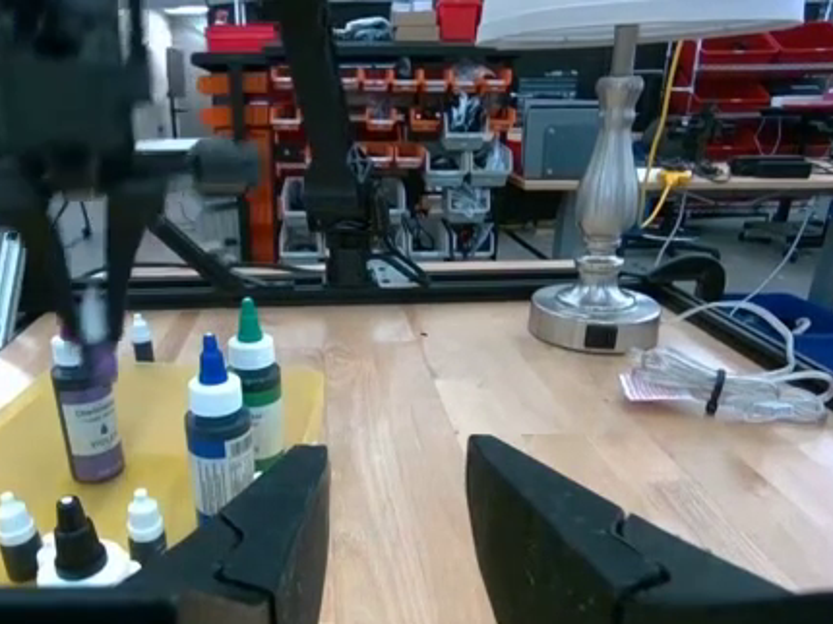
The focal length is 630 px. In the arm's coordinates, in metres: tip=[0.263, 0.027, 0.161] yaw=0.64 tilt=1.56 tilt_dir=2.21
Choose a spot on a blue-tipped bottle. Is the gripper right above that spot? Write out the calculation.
Blue-tipped bottle: at (215, 419)
Where the gripper would land: below the image
Gap right in the image ≈ -0.075 m
Gap up in the image ≈ 0.184 m
Image right, in the arm's axes = (cos(yaw), sin(yaw)) = (cos(0.64), sin(0.64)) = (0.802, 0.597)
Image up, in the arm's axes = (-sin(yaw), cos(yaw)) = (-0.597, 0.802)
Move = gap right × image right + gap up × image up = -0.075 × (0.802, 0.597) + 0.184 × (-0.597, 0.802) = (-0.170, 0.103) m
New position = tip + move = (0.263, 0.027) + (-0.170, 0.103) = (0.093, 0.130) m
Distance to move = √((-0.170)² + 0.103²) = 0.199 m
Lined up (within 0.02 m)? 0.199 ≥ 0.02, so no
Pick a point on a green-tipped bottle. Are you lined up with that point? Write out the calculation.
Green-tipped bottle: at (250, 349)
Where the gripper would land: below the image
Gap right in the image ≈ -0.064 m
Gap up in the image ≈ 0.244 m
Image right, in the arm's axes = (cos(yaw), sin(yaw)) = (cos(0.64), sin(0.64)) = (0.802, 0.597)
Image up, in the arm's axes = (-sin(yaw), cos(yaw)) = (-0.597, 0.802)
Move = gap right × image right + gap up × image up = -0.064 × (0.802, 0.597) + 0.244 × (-0.597, 0.802) = (-0.197, 0.157) m
New position = tip + move = (0.263, 0.027) + (-0.197, 0.157) = (0.066, 0.184) m
Distance to move = √((-0.197)² + 0.157²) = 0.252 m
Lined up (within 0.02 m)? 0.252 ≥ 0.02, so no
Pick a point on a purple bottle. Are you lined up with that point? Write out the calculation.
Purple bottle: at (84, 380)
Where the gripper would land: below the image
Gap right in the image ≈ -0.168 m
Gap up in the image ≈ 0.248 m
Image right, in the arm's axes = (cos(yaw), sin(yaw)) = (cos(0.64), sin(0.64)) = (0.802, 0.597)
Image up, in the arm's axes = (-sin(yaw), cos(yaw)) = (-0.597, 0.802)
Move = gap right × image right + gap up × image up = -0.168 × (0.802, 0.597) + 0.248 × (-0.597, 0.802) = (-0.283, 0.099) m
New position = tip + move = (0.263, 0.027) + (-0.283, 0.099) = (-0.020, 0.126) m
Distance to move = √((-0.283)² + 0.099²) = 0.300 m
Lined up (within 0.02 m)? 0.300 ≥ 0.02, so no
